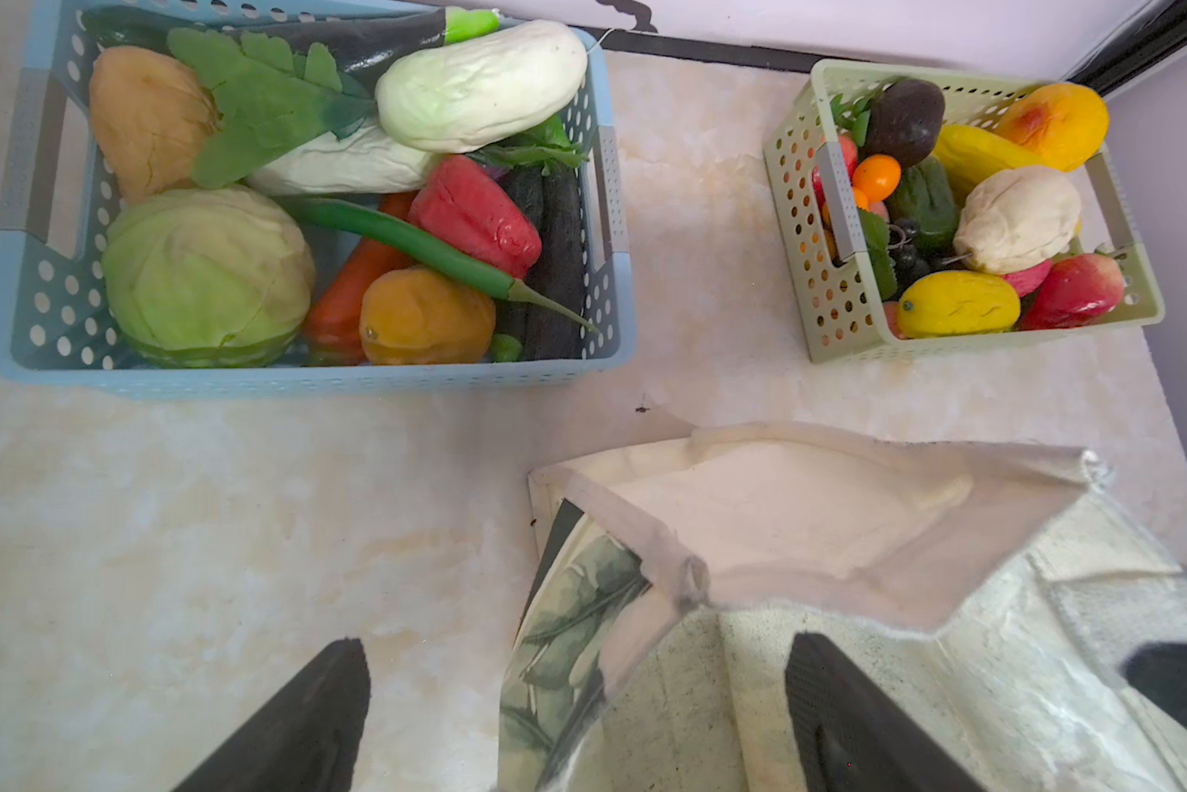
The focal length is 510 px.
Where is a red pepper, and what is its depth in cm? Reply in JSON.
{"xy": [466, 209], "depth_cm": 28.9}
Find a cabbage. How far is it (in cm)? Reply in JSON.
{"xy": [210, 266], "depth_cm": 23.7}
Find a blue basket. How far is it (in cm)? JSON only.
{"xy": [47, 333], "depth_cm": 23.5}
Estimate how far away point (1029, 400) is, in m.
0.472
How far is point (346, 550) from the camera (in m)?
0.305
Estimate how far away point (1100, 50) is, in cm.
58.9
